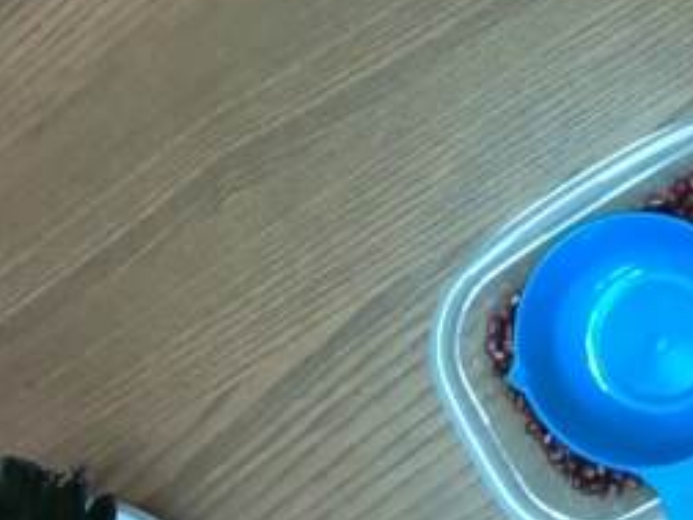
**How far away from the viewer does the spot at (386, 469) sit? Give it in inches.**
16.0 in

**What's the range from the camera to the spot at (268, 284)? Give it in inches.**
17.3 in

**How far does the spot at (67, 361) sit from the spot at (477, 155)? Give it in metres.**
0.229 m

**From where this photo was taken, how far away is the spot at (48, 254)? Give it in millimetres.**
491 mm

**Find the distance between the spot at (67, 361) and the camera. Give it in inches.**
18.8 in

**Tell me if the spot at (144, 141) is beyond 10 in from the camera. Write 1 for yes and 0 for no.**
1

